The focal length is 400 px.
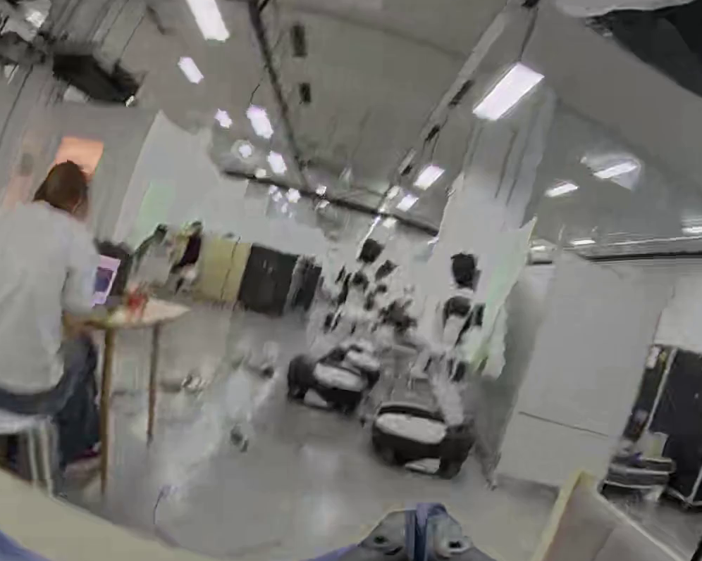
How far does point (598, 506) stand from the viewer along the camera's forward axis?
59.8cm

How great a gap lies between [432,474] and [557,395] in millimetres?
1062

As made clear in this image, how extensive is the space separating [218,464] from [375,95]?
6580 millimetres

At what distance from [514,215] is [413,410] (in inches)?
150.23

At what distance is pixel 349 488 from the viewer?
6.803ft

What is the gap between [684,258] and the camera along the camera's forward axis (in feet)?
18.715

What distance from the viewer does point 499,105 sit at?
3854 millimetres

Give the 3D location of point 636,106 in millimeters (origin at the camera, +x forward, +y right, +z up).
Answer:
(4505, 3936, 2747)

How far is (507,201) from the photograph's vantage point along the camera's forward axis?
17.960 ft

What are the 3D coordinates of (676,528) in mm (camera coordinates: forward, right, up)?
(1888, 2397, -1816)

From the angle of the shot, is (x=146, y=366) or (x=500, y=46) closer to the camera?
(x=146, y=366)

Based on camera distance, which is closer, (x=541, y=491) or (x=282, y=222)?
(x=541, y=491)

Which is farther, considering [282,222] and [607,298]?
[282,222]

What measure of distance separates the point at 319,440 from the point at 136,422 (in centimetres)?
124.9

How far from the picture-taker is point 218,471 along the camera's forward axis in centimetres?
189.1

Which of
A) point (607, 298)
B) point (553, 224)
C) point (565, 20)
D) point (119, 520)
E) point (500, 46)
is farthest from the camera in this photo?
point (553, 224)

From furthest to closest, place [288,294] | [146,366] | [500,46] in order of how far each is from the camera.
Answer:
[288,294] > [500,46] > [146,366]

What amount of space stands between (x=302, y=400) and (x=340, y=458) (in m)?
1.025

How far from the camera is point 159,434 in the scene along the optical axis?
208.9 cm

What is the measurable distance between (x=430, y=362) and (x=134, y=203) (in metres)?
5.604

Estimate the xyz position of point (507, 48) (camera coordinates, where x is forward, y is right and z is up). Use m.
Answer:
(4.639, 1.922, 3.247)

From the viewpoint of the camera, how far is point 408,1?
440.1 centimetres

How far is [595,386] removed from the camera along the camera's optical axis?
244.4 centimetres
